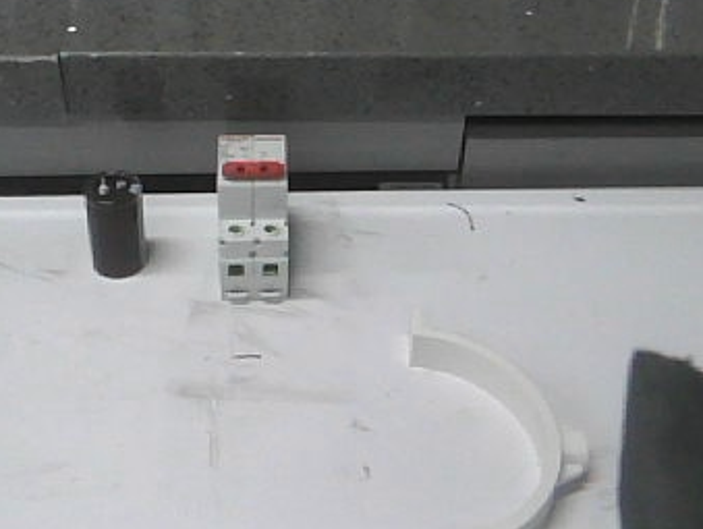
* **closest between pixel (432, 449) and pixel (589, 301):** pixel (432, 449)
* **camera-to-pixel (322, 372) distance (centimetres):** 49.9
* **pixel (318, 187)/pixel (260, 245) closer to camera:** pixel (260, 245)
* **pixel (322, 372) / pixel (276, 513) distance (centimetres):** 8.2
